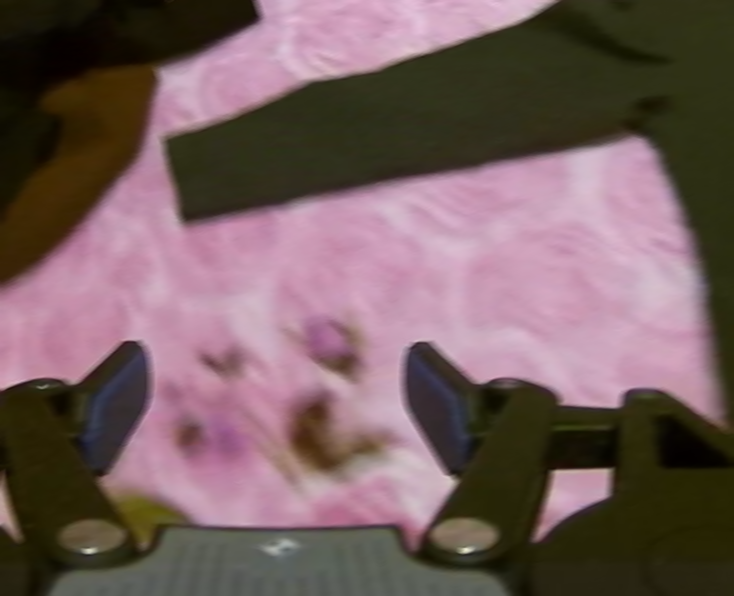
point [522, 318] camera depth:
428 mm
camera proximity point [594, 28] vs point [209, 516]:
point [209, 516]
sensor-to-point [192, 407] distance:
430 mm
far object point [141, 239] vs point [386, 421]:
point [141, 239]
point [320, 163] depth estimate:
508 mm
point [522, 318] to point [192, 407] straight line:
235 mm
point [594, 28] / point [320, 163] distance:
290 mm
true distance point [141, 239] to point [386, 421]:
252 mm
